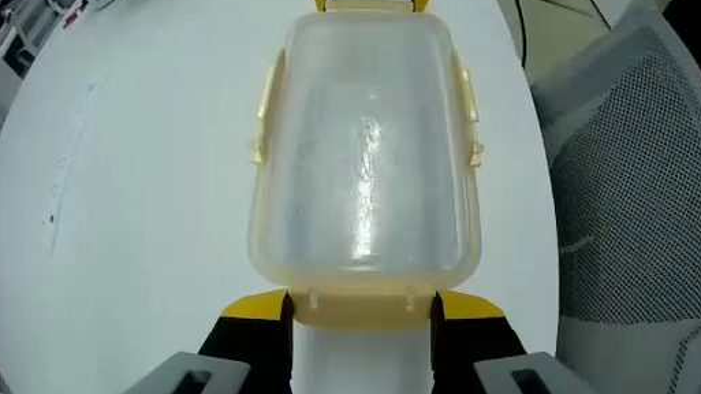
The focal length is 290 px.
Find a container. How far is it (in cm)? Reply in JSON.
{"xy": [364, 219], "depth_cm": 13.7}
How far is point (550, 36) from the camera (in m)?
1.423
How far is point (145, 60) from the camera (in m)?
0.302
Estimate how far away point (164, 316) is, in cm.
17.8
